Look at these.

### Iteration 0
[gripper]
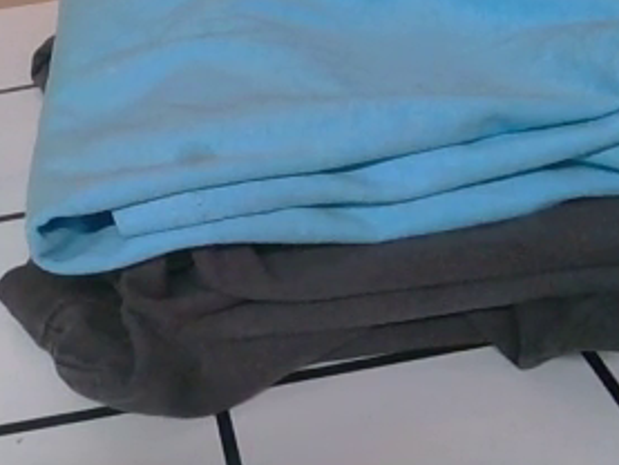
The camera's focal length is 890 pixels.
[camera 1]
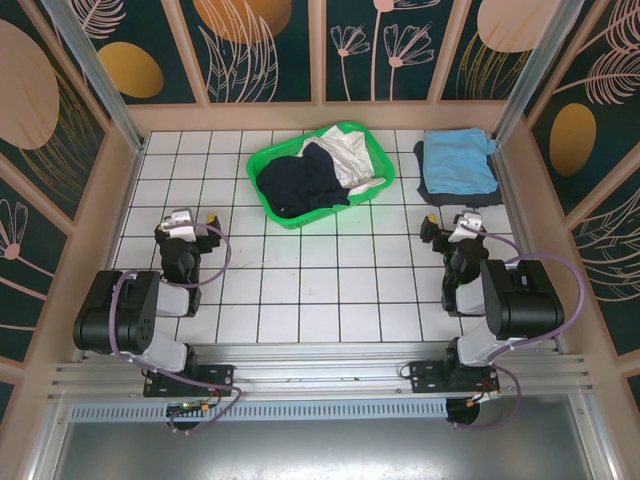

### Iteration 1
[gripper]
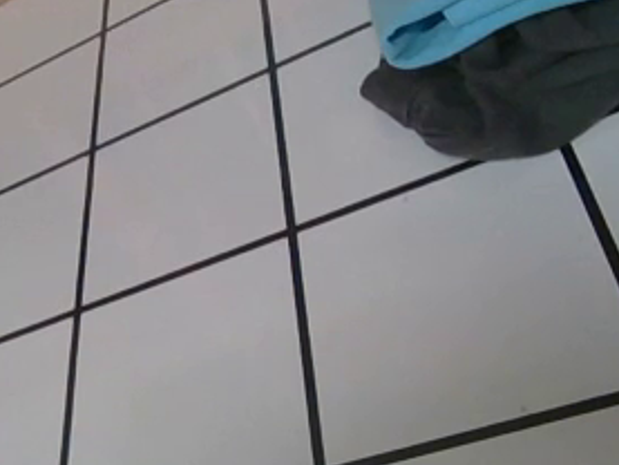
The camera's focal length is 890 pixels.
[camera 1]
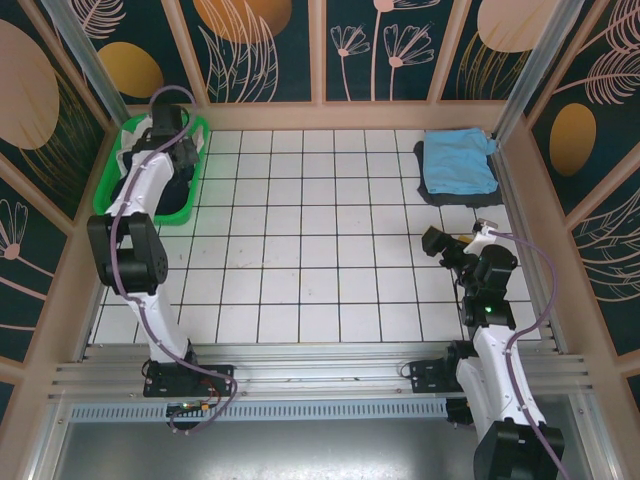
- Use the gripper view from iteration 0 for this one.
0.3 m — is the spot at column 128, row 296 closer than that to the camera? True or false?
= True
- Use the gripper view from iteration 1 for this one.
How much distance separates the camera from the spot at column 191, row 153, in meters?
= 0.395
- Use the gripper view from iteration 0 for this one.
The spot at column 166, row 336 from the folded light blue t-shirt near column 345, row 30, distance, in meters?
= 0.122
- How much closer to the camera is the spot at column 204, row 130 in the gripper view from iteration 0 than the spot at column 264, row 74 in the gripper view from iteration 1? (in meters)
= 0.173
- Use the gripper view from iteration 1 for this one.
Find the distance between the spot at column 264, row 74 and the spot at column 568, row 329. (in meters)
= 0.194
